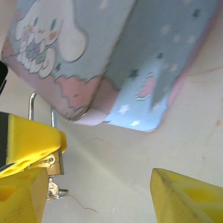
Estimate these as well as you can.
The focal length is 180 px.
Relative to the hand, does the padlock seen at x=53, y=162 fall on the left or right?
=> left
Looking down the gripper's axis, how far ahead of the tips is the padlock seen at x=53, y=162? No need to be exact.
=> about 4cm
